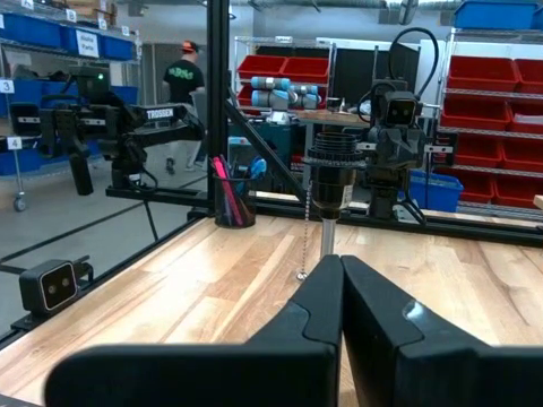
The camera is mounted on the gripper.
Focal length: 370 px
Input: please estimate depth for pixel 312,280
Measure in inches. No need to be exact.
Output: 3 in
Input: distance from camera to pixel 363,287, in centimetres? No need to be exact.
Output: 8 cm
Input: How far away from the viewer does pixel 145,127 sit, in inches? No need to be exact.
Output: 32 in
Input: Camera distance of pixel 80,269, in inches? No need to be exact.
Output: 18 in
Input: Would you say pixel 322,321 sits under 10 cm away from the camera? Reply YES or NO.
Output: YES
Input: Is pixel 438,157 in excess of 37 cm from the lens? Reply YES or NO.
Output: YES
